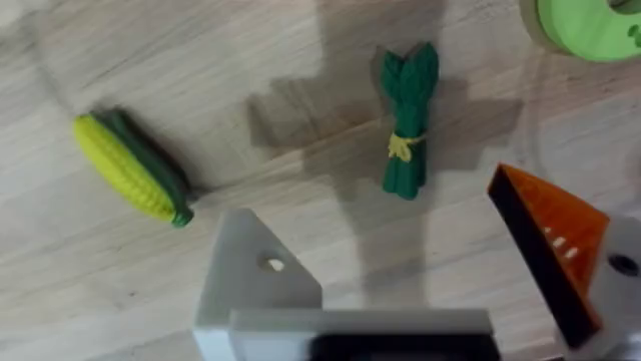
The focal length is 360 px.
Prompt: How far does the camera sit from pixel (207, 62)?
Response: 18.4 centimeters

Prompt: depth of pixel (163, 70)
Response: 18.5 centimeters

Prompt: how far apart pixel (163, 70) and pixel (207, 62)
Response: 2.3 centimeters

